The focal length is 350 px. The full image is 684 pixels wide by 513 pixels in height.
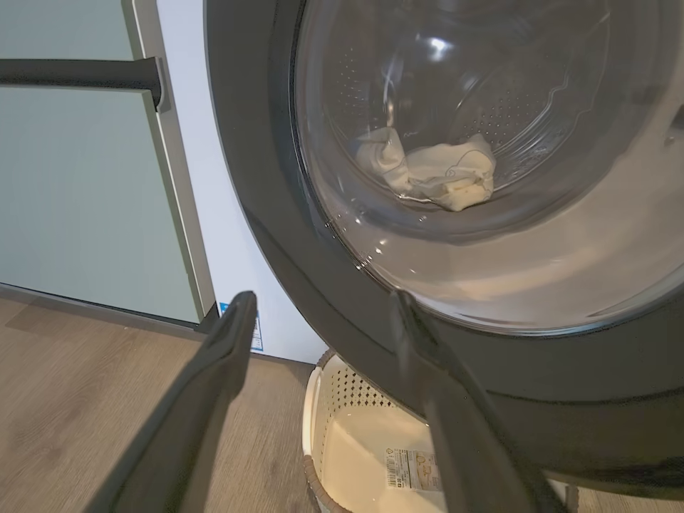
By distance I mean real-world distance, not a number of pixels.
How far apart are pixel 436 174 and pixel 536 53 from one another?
0.537ft

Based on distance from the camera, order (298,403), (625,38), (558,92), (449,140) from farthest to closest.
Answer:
1. (298,403)
2. (449,140)
3. (558,92)
4. (625,38)

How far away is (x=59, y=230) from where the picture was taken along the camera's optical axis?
1.699ft

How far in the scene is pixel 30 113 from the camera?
15.52 inches

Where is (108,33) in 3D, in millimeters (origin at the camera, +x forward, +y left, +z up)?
(325, 234, 224)

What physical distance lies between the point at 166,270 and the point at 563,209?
1.762 feet

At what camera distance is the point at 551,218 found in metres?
0.387

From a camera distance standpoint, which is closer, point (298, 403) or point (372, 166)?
point (372, 166)

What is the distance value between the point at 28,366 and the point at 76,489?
0.286 m

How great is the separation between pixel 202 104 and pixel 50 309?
687mm

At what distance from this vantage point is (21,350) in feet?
2.123

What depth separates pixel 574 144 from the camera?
0.356 metres

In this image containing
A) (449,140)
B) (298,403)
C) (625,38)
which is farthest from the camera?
(298,403)

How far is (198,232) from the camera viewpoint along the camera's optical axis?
19.21 inches

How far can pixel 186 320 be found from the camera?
2.017 ft

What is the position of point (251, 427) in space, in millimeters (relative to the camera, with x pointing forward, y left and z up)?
(560, 147, -277)

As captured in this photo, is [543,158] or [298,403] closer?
[543,158]

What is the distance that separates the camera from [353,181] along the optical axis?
1.358 ft

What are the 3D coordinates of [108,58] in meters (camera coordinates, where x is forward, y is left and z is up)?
(0.340, 0.244, 0.207)

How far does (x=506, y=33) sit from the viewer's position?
0.342 meters

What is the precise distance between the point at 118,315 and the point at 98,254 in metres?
0.249

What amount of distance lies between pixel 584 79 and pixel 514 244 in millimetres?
178

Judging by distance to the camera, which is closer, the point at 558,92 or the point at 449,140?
the point at 558,92
